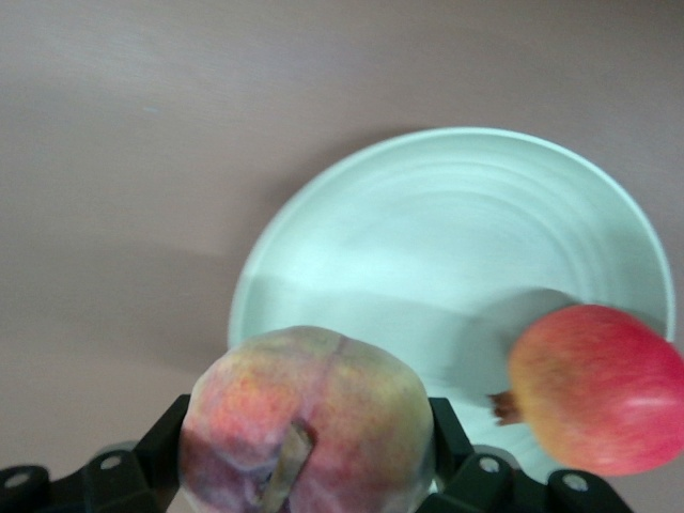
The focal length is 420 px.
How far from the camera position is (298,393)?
0.388 feet

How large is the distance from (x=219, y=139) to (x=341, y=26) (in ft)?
0.265

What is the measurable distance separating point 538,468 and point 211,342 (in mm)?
212

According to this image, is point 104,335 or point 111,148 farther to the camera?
point 104,335

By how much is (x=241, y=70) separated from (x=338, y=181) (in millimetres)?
72

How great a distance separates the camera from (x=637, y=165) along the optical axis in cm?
21.4

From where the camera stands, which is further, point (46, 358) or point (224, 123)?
point (46, 358)

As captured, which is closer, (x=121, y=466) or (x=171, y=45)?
(x=121, y=466)

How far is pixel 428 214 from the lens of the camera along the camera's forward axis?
0.216m

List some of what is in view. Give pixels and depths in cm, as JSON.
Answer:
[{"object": "pomegranate", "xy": [599, 389], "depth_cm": 17.3}, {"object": "peach", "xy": [309, 421], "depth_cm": 11.4}, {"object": "green plate", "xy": [448, 246], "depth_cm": 22.1}]

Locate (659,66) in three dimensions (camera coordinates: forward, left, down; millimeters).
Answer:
(201, -154, -94)

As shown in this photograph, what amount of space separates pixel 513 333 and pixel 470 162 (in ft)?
0.332

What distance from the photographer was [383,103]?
20.5 cm

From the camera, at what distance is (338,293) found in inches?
8.90

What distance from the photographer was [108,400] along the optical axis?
0.250 meters

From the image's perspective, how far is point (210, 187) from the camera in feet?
0.706

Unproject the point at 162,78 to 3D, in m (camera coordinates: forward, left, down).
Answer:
(0.201, 0.089, -0.088)

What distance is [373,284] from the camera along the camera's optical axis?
0.226 meters
